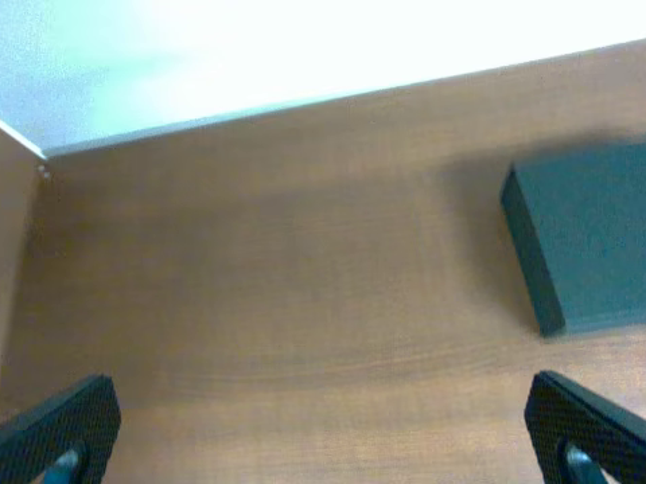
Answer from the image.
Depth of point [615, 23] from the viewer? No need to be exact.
Point [615, 23] appears at a camera distance of 58 cm.
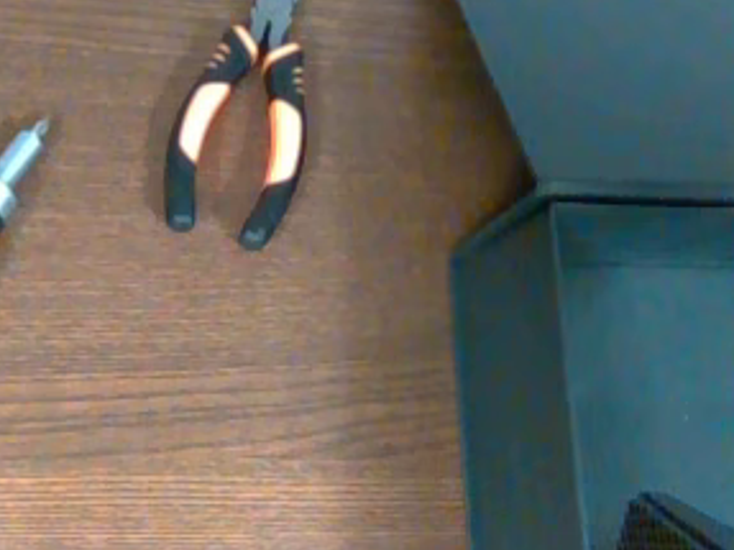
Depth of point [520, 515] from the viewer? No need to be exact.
Point [520, 515] appears at a camera distance of 30 cm.
